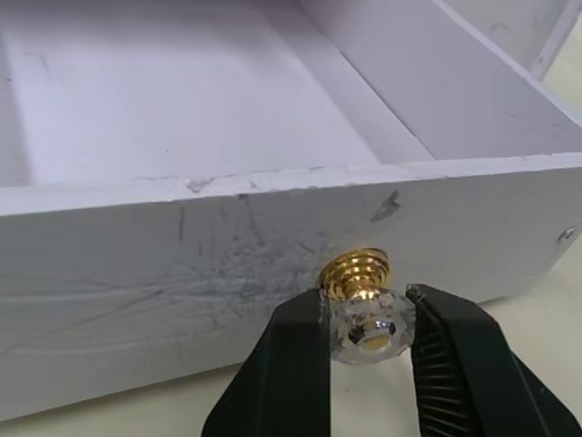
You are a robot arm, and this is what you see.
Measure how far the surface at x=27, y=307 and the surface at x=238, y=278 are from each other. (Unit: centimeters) The real-world distance between the surface at x=27, y=307 and the surface at x=238, y=278 is approximately 3.2 cm.
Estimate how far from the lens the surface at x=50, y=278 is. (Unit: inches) The estimated depth of the surface at x=50, y=278 from the camera is 2.9 in.
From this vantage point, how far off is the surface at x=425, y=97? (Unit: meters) The distance from the camera to the surface at x=425, y=97 is 0.186 m.
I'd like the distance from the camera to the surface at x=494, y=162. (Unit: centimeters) From the lens, the surface at x=494, y=162 is about 10.0 cm away.
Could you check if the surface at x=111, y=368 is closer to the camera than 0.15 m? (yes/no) Yes
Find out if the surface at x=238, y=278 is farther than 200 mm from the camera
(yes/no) No
